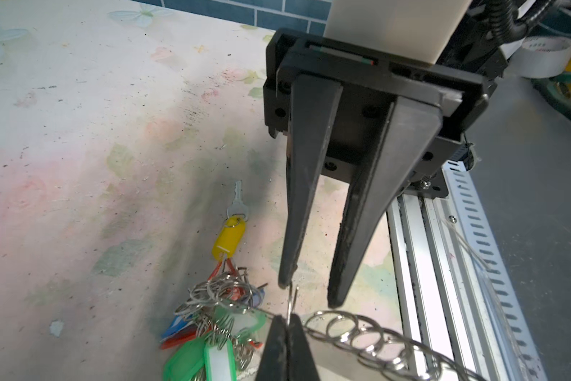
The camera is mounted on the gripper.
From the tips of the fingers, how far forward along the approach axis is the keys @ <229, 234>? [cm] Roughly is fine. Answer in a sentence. The gripper's remaining advance to be level with the keys @ <229, 234> is 15 cm.
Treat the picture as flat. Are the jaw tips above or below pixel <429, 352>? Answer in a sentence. In the picture, the jaw tips are above pixel <429, 352>.
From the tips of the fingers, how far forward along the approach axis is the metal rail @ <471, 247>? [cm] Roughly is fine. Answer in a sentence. The gripper's remaining advance to be level with the metal rail @ <471, 247> is 16 cm.
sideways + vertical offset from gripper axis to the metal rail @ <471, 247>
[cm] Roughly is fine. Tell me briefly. It's 23 cm to the right and 11 cm down.
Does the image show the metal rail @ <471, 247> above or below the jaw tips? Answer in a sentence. In the image, the metal rail @ <471, 247> is above the jaw tips.
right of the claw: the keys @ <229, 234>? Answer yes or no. no
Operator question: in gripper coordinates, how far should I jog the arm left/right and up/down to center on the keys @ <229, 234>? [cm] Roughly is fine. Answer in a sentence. The gripper should go 6 cm to the left and 7 cm down.
